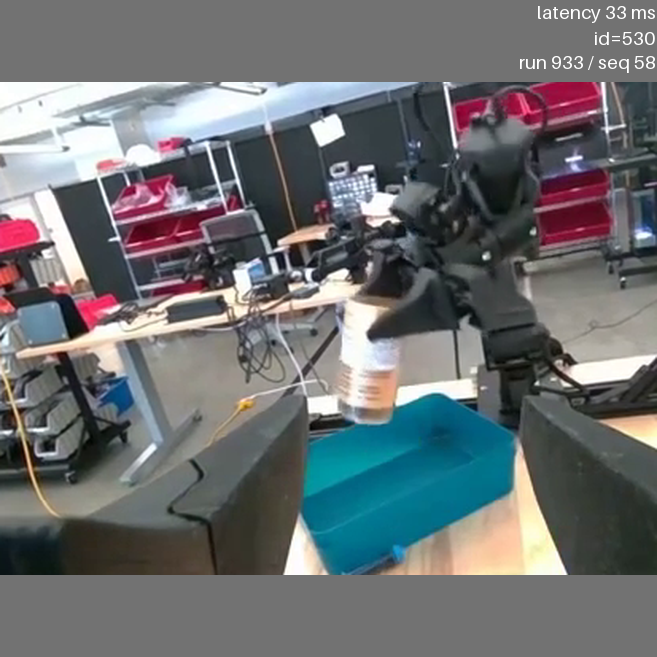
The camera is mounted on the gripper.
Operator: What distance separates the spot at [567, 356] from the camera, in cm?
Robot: About 84 centimetres from the camera.
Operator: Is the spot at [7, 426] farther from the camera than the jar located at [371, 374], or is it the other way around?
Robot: It's the spot at [7, 426].
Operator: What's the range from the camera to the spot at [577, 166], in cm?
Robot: 381 centimetres.
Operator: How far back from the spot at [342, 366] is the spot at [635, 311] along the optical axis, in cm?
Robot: Roughly 264 centimetres farther from the camera.
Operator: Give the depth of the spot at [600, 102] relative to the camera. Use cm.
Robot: Depth: 365 centimetres.
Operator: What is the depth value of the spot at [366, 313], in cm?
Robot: Roughly 46 centimetres from the viewpoint.
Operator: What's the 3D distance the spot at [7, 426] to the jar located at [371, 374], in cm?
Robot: It's about 303 centimetres.
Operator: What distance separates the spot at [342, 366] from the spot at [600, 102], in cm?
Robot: Approximately 411 centimetres.
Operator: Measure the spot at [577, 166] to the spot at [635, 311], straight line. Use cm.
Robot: 132 centimetres or so.
